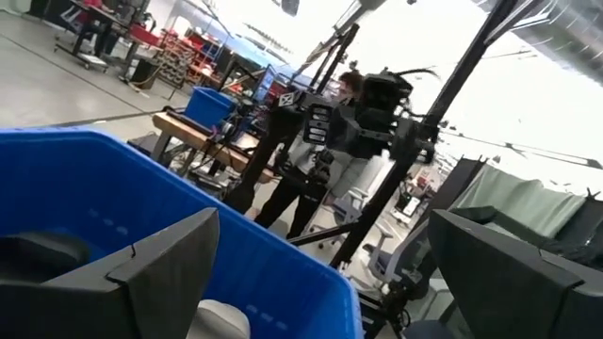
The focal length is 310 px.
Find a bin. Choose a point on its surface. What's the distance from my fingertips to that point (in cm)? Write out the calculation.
Where the fingertips would meet: at (331, 225), depth ≈ 11.0 cm
Bin: at (210, 106), depth ≈ 204.2 cm
Forward = object depth - fingertip depth = 204.2 - 11.0 = 193.2 cm
Right of the fingertips ≈ -63.1 cm
Down from the fingertips ≈ -45.8 cm
Straight-line distance = √(forward² + right² + down²) = √(193.2² + (-63.1)² + (-45.8)²) = 208.3 cm
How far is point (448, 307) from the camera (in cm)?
197.8
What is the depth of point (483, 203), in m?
2.851
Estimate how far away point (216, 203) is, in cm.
58.3
